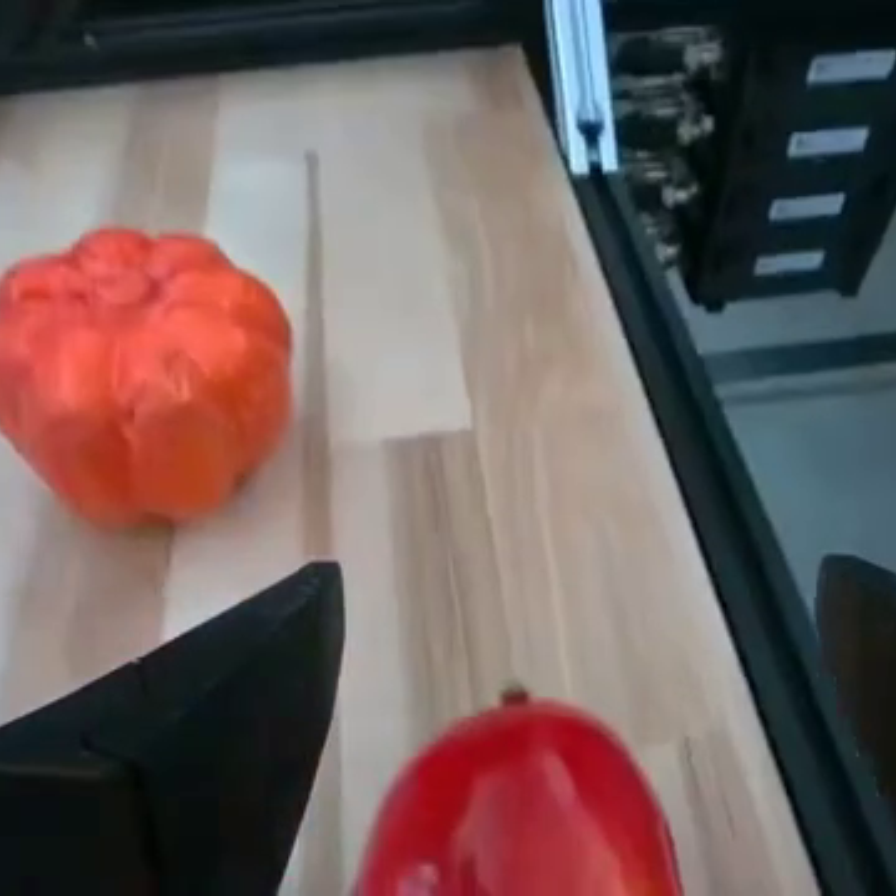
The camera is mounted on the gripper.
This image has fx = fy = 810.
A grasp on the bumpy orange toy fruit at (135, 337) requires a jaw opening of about 77 millimeters.
